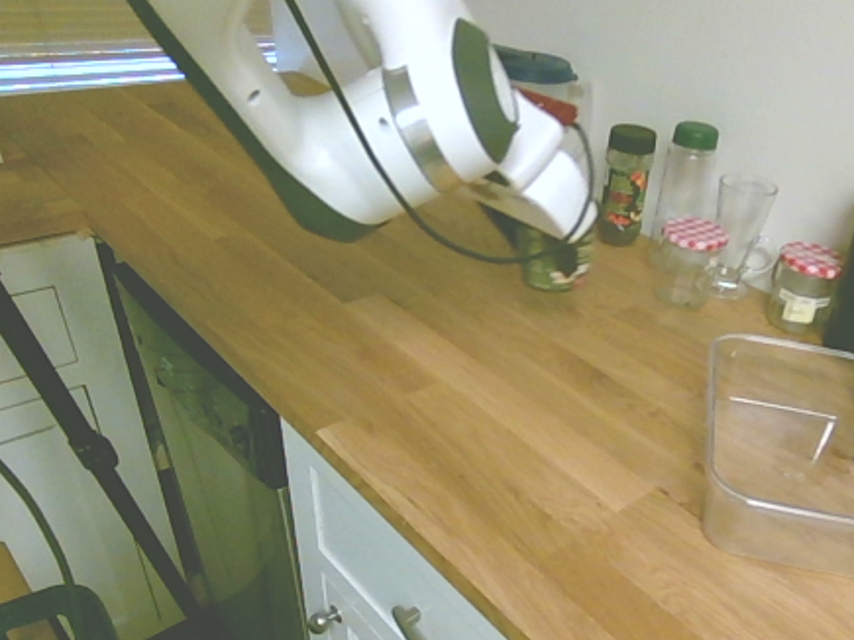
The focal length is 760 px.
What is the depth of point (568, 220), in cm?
65.6
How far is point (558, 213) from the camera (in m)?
0.644
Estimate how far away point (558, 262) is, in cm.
77.0
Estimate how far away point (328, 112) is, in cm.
51.8
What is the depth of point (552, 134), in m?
0.613
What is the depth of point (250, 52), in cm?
44.9
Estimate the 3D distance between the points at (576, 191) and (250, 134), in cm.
27.2
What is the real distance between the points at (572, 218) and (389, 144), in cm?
19.6
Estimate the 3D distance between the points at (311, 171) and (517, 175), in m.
0.167
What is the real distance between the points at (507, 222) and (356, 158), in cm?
29.3
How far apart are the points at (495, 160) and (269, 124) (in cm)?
14.9
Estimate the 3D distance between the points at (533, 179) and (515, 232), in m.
0.181
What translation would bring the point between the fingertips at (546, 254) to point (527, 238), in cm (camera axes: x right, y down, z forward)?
-2.1, -2.0, 1.2
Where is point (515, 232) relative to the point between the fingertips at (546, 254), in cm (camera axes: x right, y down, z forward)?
-3.3, -2.2, -0.5
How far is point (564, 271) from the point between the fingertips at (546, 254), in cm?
4.2
